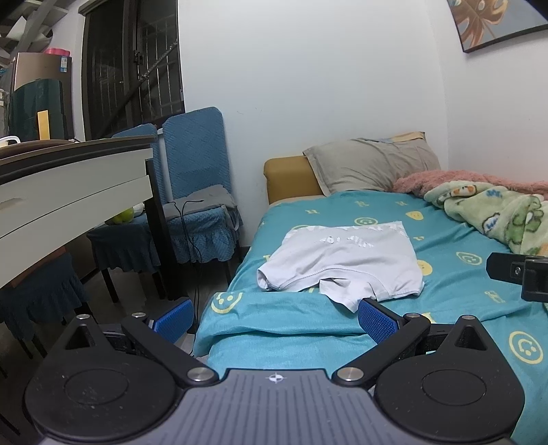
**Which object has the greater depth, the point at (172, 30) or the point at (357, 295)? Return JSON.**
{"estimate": "point at (172, 30)"}

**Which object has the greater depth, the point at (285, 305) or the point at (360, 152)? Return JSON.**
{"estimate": "point at (360, 152)"}

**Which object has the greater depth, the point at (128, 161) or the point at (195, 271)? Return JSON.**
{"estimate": "point at (195, 271)"}

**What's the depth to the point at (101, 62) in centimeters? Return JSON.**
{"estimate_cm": 121.0}

